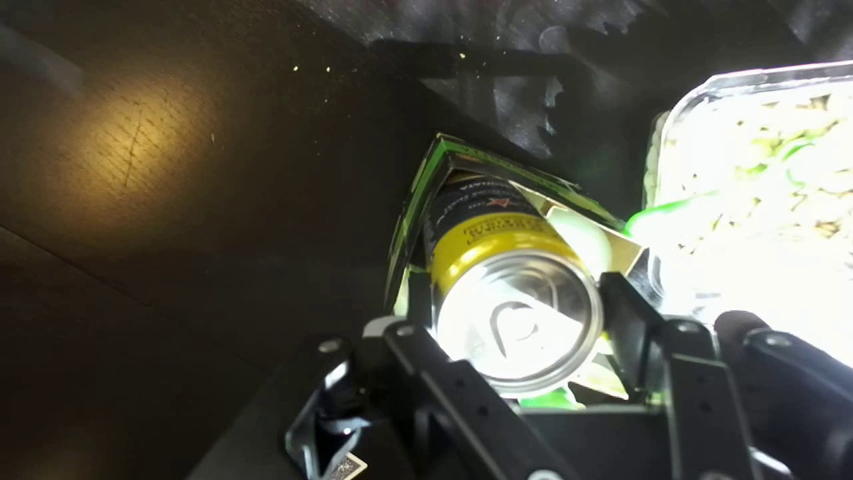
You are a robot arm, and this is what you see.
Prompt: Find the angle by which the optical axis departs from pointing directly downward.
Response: 24°

